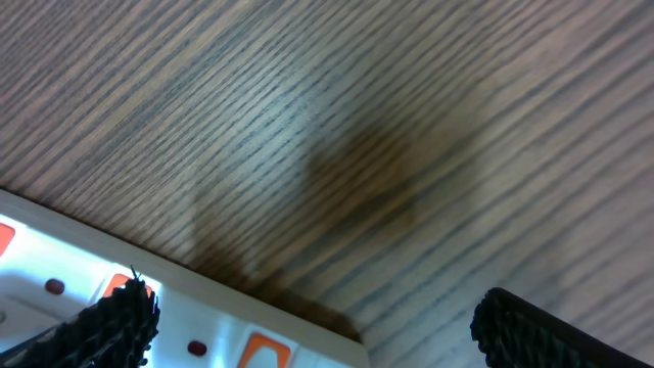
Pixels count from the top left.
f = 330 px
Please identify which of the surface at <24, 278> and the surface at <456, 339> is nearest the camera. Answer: the surface at <24, 278>
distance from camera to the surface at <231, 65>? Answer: ~0.13 meters
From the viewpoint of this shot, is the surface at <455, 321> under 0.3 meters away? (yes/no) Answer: yes
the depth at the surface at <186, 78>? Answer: ~0.13 meters
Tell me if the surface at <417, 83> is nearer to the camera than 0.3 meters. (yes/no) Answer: yes
